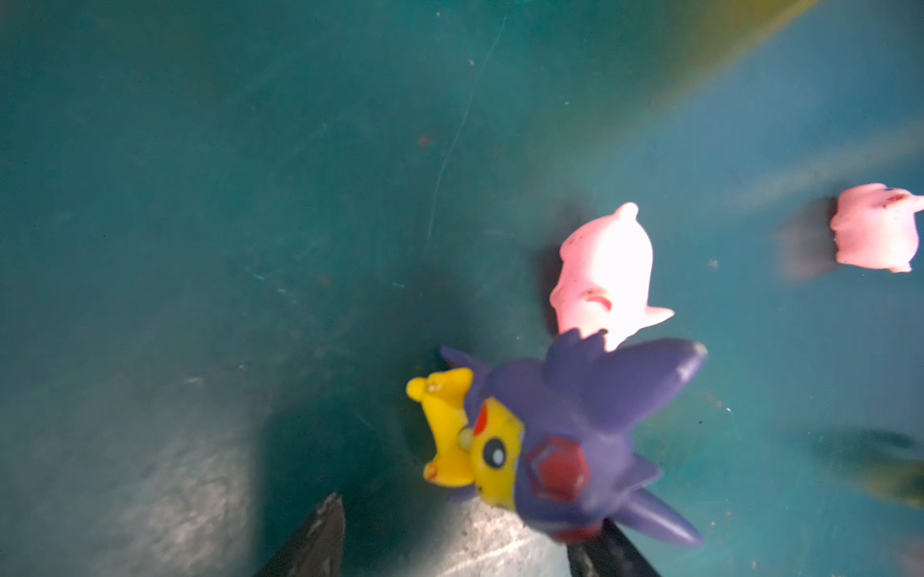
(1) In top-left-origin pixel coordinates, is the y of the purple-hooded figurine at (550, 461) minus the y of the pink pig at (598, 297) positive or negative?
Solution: positive
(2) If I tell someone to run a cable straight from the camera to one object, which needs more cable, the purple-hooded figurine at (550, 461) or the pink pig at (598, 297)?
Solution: the pink pig
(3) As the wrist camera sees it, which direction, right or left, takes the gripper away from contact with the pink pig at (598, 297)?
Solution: left
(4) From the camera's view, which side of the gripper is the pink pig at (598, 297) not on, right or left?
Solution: left
